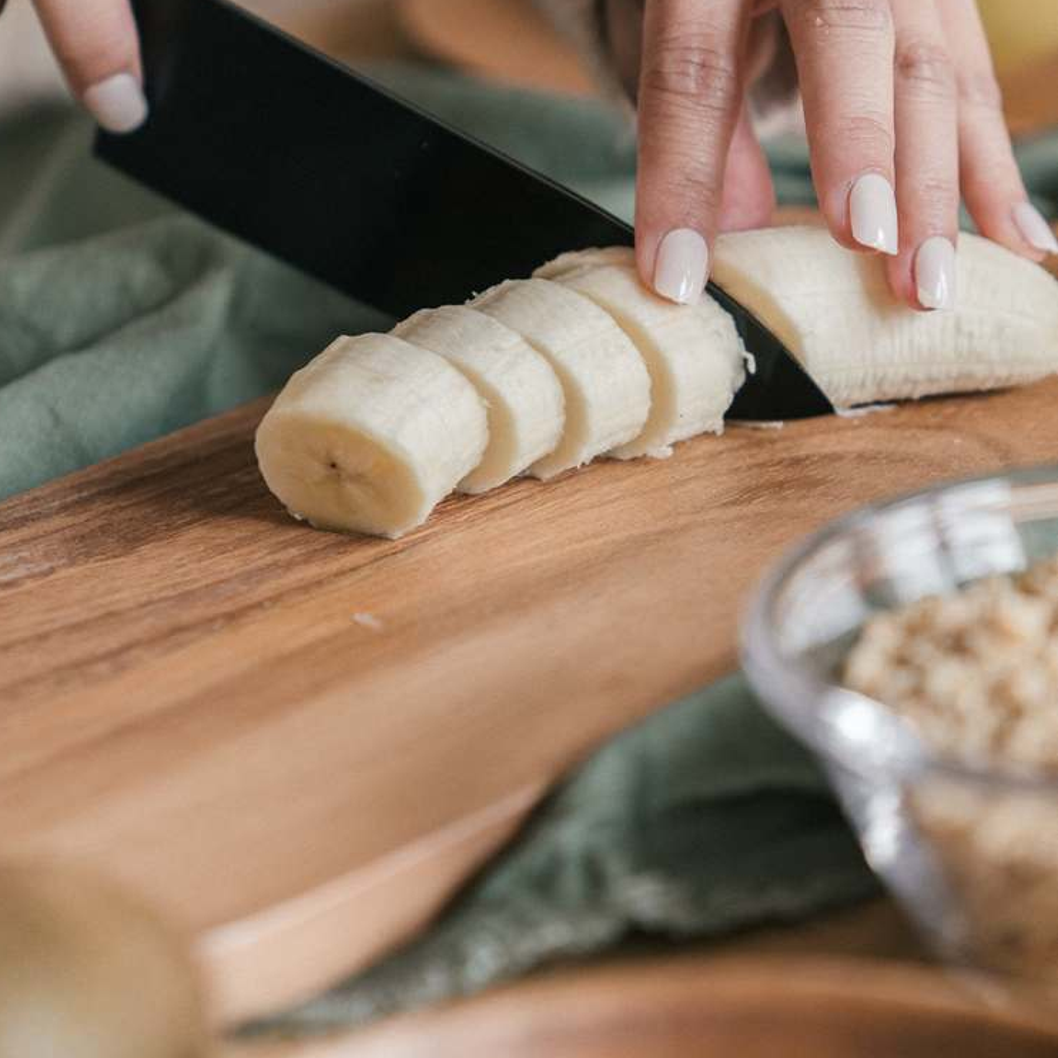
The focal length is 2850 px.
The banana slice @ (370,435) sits 53.1 cm from the camera.
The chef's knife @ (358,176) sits 60.7 cm from the camera.
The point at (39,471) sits 60.4 cm from the camera.
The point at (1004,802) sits 39.4 cm from the camera.
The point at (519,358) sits 55.5 cm from the camera.
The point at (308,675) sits 48.8 cm from the camera.
